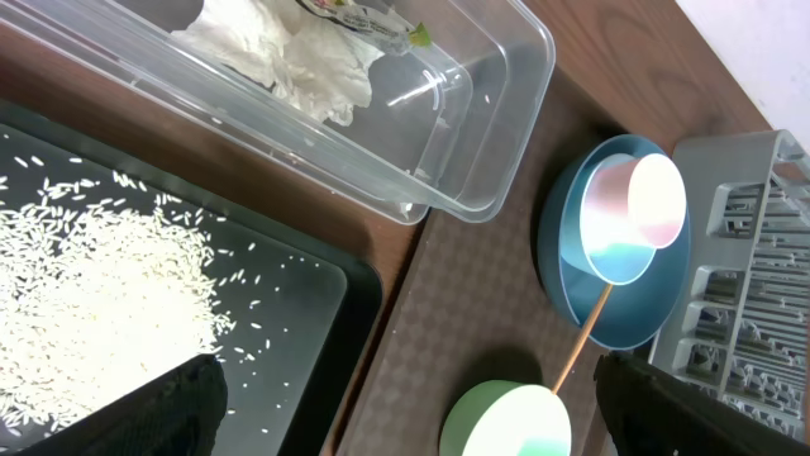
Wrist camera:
How far is the blue plate near [637, 310] beyond where the jaws currently end, along the gripper axis?
A: 275 millimeters
B: 179 millimeters
C: 423 millimeters
D: 116 millimeters
A
how much to move the arm left or right and up or down so it lines up with the mint-green bowl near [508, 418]
A: 92 millimeters left; 247 millimeters down
B: 92 millimeters right; 247 millimeters up
C: 92 millimeters right; 247 millimeters down
D: 92 millimeters left; 247 millimeters up
C
Does the extended centerline of the gripper come within 40 millimeters of the white tissue?
A: No
B: Yes
A
Fingertips: closer than 200 millimeters to the pink cup?
A: Yes
B: No
B
